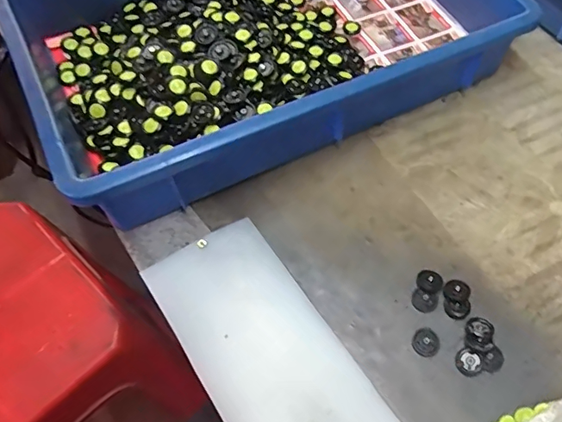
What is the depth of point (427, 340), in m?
0.352
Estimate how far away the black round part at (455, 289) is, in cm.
37.4
